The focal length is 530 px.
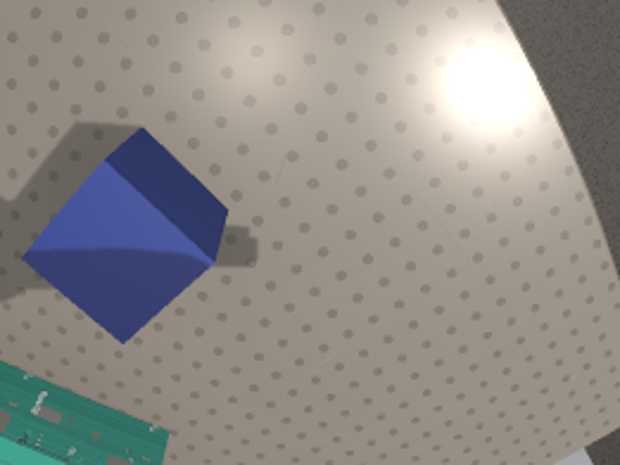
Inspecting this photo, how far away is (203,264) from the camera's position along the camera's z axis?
18.4 centimetres

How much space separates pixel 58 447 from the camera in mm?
230

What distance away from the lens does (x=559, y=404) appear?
0.941 feet

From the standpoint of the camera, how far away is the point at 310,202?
232mm

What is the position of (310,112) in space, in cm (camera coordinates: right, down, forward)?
(0.0, -4.9, 21.7)

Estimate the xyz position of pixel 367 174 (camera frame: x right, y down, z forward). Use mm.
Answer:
(24, -25, 228)

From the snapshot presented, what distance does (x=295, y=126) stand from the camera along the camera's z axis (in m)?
0.219

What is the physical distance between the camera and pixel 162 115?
21.4 centimetres

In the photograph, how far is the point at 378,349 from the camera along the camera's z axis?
0.868 feet

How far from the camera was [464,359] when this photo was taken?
0.269 meters
